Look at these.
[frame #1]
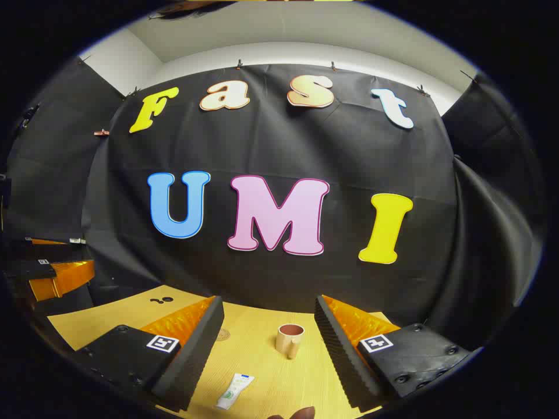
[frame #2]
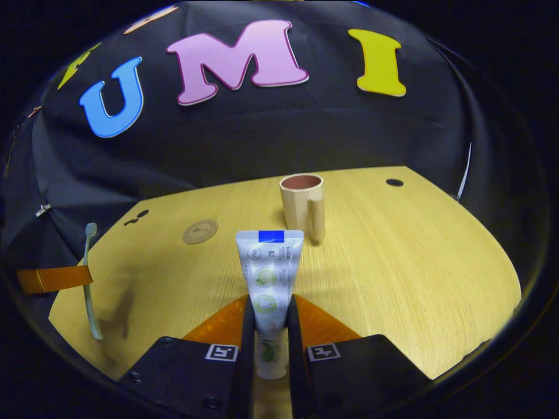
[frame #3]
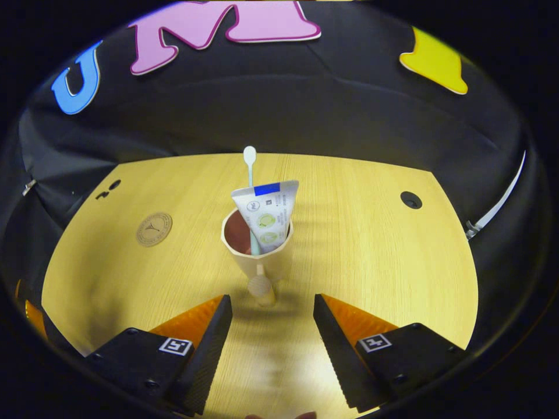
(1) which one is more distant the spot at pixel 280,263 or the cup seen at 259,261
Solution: the spot at pixel 280,263
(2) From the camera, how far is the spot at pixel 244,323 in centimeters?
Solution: 20.4 centimeters
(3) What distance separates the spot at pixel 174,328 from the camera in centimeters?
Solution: 7.6 centimeters
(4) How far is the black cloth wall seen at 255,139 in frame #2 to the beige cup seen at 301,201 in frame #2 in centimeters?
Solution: 33.3 centimeters
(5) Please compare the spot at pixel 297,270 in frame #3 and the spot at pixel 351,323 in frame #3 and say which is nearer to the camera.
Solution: the spot at pixel 351,323 in frame #3
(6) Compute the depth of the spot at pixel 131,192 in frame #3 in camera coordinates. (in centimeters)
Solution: 42.2 centimeters
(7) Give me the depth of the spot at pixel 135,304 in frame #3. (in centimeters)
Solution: 20.9 centimeters
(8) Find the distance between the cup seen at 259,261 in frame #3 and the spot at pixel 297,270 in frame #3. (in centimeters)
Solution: 10.9 centimeters
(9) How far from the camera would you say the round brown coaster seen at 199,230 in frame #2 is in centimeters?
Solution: 42.0 centimeters
